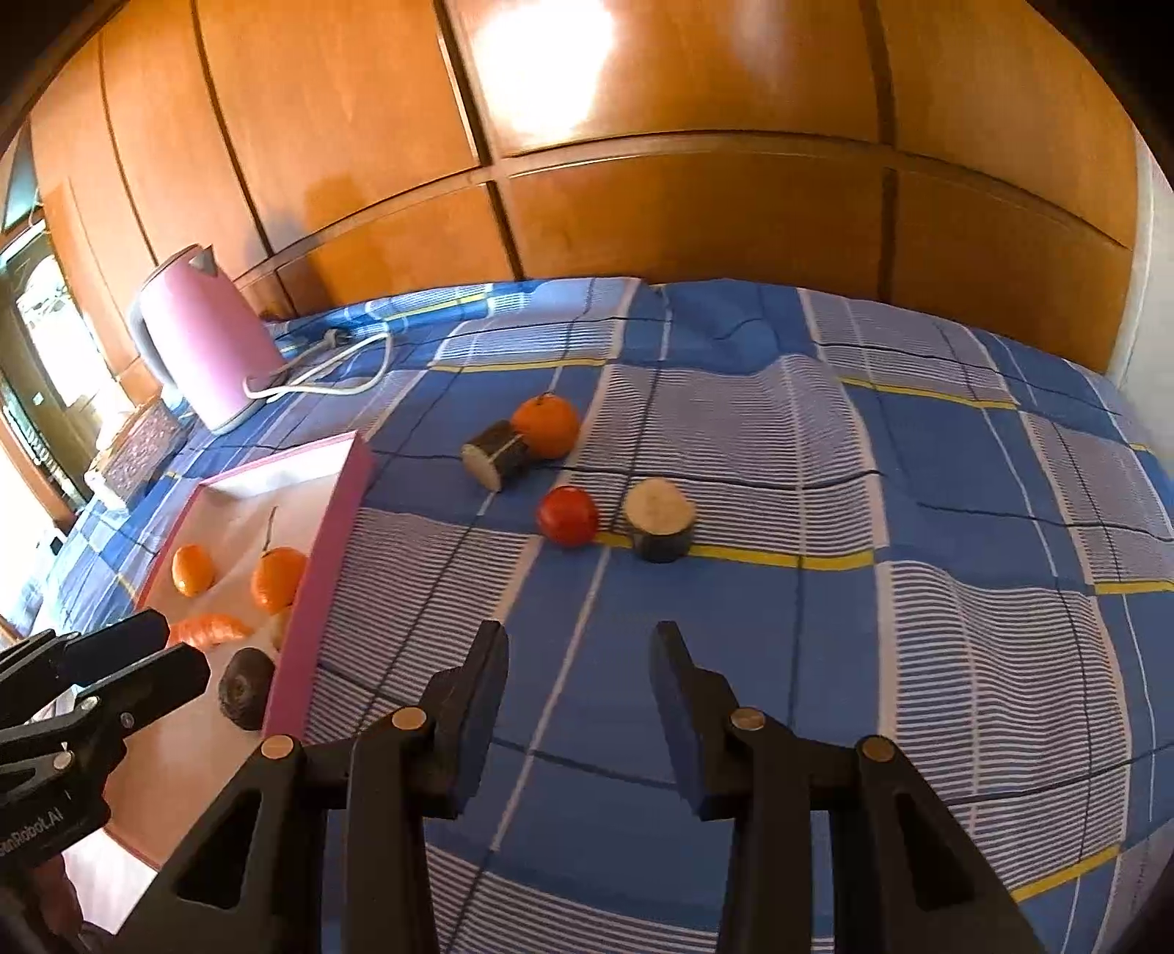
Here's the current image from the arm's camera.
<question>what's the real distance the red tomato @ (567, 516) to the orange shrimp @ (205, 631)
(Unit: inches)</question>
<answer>The real-world distance between the red tomato @ (567, 516) and the orange shrimp @ (205, 631) is approximately 9.2 in.</answer>
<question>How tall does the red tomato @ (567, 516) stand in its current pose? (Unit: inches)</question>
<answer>As it sits, the red tomato @ (567, 516) is 0.7 in tall.</answer>
